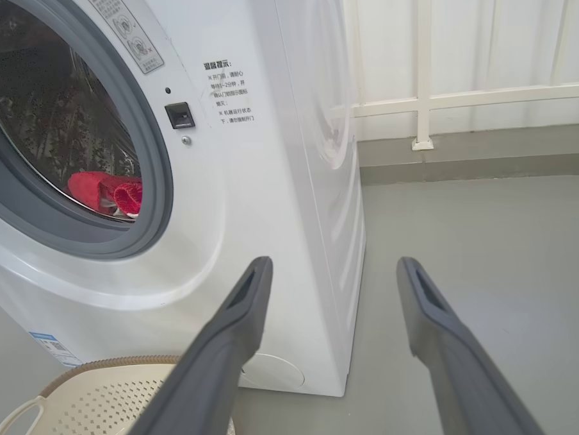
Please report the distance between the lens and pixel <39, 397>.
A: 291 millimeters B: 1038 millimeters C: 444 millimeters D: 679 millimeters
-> C
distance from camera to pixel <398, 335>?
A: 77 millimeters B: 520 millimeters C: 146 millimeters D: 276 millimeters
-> B
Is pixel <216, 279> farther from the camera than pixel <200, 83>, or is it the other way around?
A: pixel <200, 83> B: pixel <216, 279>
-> B
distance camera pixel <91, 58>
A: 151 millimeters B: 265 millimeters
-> B
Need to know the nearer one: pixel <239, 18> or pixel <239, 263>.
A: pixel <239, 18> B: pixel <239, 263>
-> A
